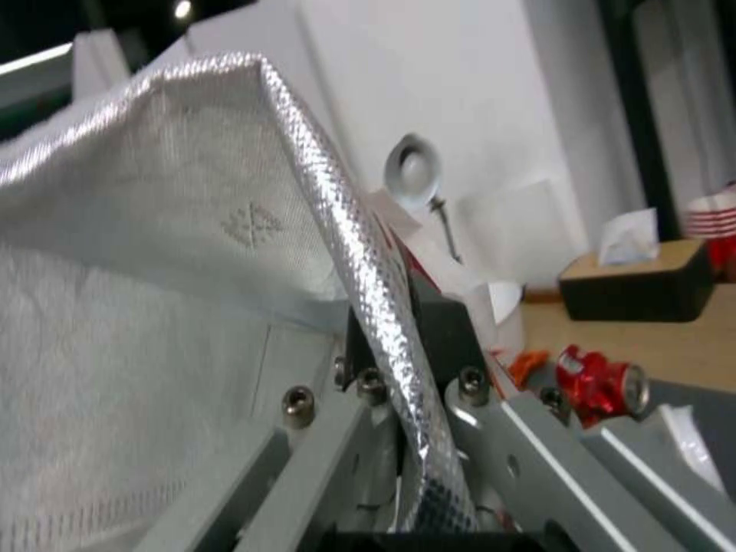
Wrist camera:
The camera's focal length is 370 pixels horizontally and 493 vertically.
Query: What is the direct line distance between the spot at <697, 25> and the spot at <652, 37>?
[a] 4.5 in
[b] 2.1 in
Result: a
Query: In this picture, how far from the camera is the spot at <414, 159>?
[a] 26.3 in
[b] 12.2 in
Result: a
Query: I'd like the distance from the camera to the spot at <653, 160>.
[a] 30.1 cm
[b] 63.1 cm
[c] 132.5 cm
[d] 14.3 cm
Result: b
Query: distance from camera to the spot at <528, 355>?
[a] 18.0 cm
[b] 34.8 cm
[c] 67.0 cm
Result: c
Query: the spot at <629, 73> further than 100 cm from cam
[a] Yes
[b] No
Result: b
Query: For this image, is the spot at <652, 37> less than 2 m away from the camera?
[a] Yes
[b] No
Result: a
